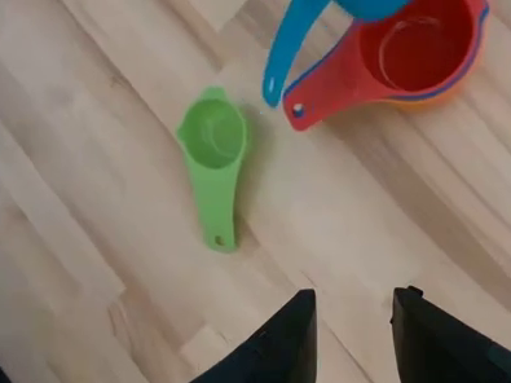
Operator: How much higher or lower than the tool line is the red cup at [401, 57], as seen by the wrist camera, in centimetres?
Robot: Approximately 6.9 centimeters up.
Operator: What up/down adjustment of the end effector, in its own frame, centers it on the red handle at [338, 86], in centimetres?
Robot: Move the gripper 5.0 centimeters up.
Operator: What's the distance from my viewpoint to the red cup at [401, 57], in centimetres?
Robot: It's 31.5 centimeters away.
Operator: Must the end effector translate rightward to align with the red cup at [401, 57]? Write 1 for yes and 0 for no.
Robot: 1
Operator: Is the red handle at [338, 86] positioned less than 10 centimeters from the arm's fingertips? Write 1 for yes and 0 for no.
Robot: 0
